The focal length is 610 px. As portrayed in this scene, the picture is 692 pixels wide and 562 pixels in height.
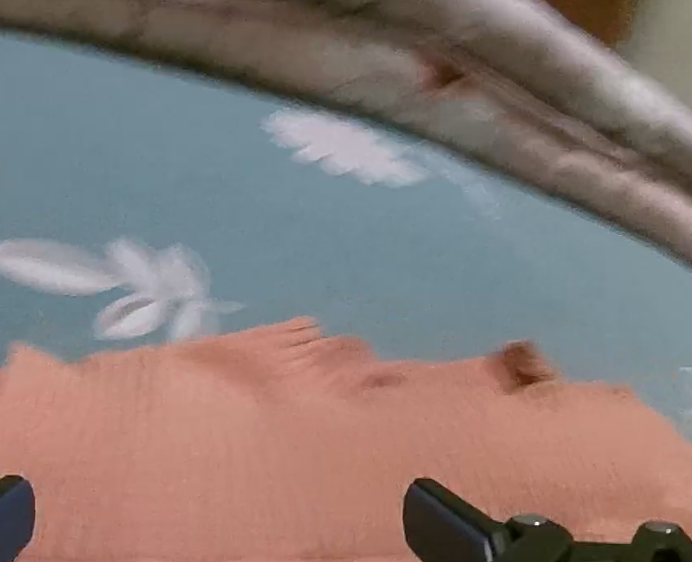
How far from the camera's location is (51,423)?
0.543 feet

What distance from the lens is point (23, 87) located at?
1.269 feet

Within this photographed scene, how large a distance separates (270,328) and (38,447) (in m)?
0.130

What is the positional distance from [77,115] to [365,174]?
0.232 metres

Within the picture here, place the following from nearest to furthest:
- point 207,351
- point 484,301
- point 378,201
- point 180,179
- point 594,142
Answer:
point 207,351
point 180,179
point 484,301
point 378,201
point 594,142

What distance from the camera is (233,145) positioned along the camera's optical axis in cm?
43.8

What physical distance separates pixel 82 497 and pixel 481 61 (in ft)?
1.997

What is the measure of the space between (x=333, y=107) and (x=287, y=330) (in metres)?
0.382

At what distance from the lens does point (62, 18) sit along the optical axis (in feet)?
1.578

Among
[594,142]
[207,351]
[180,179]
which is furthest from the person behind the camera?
[594,142]

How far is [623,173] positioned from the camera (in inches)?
28.94

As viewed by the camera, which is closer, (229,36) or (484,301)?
(484,301)

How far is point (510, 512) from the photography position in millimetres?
218

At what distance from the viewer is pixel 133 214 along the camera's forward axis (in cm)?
31.5

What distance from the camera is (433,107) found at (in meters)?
0.624

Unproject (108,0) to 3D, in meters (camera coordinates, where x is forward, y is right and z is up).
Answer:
(0.487, -0.204, 0.265)

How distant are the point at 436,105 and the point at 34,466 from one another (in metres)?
0.563

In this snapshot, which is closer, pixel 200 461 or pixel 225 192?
pixel 200 461

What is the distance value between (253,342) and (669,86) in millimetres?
2264

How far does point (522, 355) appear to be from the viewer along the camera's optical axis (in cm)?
33.0

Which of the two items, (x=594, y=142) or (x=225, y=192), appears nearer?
(x=225, y=192)

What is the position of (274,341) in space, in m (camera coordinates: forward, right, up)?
(0.263, -0.031, -0.026)

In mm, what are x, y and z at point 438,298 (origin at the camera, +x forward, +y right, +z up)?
(388, 60, -10)
